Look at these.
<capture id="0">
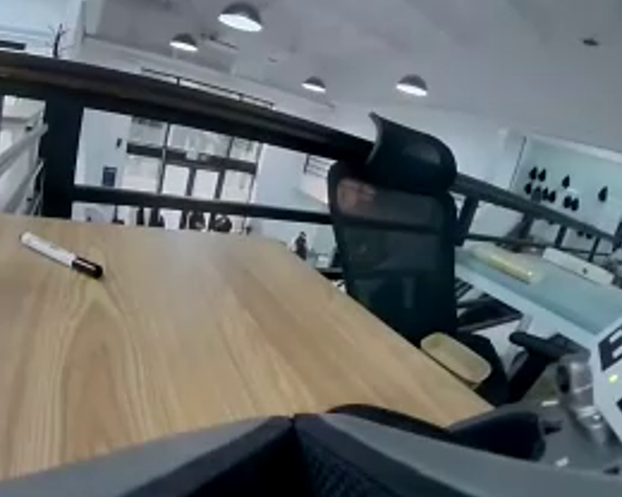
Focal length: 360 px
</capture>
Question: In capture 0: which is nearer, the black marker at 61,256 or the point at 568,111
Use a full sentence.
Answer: Between the black marker at 61,256 and the point at 568,111, the one more in the foreground is the black marker at 61,256.

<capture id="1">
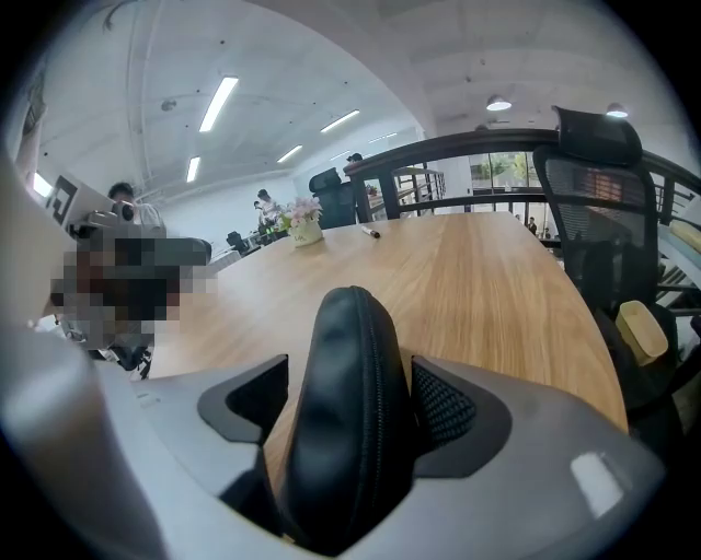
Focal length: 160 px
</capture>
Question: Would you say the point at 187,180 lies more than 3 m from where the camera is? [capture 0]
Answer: yes

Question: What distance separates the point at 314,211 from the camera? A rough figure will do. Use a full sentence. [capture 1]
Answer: Relative to the camera, the point at 314,211 sits at a depth of 0.5 m.

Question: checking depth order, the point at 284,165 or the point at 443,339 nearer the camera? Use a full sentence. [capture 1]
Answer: Of the point at 443,339 and the point at 284,165, the one nearer the lens is the point at 443,339.

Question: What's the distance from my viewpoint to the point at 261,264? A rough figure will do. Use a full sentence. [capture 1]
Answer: Relative to the camera, the point at 261,264 sits at a depth of 0.6 m.

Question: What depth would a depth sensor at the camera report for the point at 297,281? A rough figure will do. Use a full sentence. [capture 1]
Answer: Measured from the camera, the point at 297,281 is 0.3 m away.

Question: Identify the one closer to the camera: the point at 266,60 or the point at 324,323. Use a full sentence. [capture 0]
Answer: When the point at 266,60 and the point at 324,323 are compared by distance to the camera, the closer is the point at 324,323.

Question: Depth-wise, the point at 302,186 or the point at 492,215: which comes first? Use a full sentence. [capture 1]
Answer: Of the point at 302,186 and the point at 492,215, the one in front from the camera's view is the point at 492,215.

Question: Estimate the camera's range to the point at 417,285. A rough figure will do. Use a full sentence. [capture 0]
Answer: The range from the camera to the point at 417,285 is 0.9 m.

